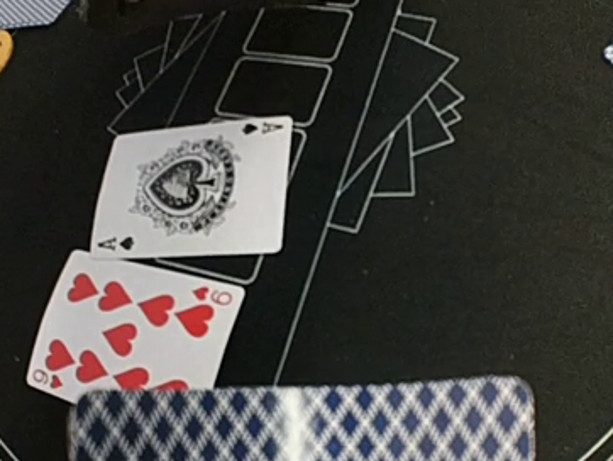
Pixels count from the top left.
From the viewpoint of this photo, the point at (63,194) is 25 centimeters away.
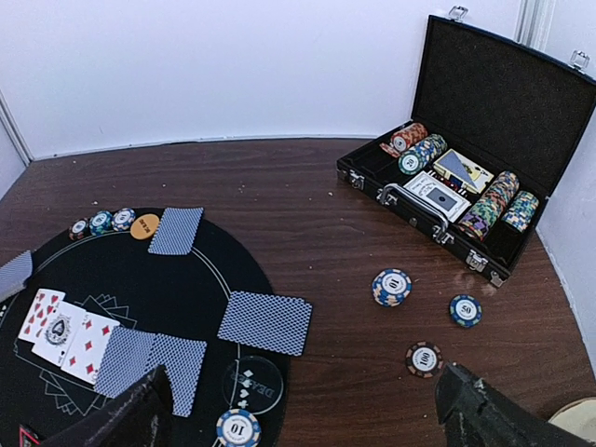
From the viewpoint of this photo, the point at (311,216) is 44 centimeters away.
